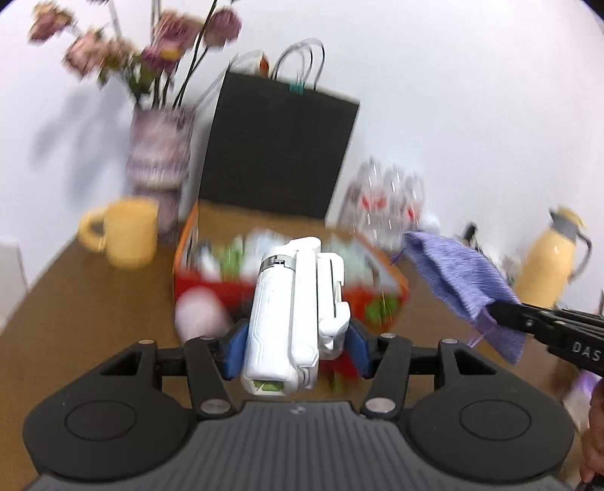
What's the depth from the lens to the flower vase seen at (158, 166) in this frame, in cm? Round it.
43 cm
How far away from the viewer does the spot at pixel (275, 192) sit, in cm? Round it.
51 cm
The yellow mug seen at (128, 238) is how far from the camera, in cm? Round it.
36 cm
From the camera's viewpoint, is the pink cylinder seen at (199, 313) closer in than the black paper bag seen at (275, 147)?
Yep
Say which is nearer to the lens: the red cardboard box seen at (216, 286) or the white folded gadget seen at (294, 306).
The white folded gadget
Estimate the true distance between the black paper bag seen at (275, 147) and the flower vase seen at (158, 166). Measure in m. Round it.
0.21 m
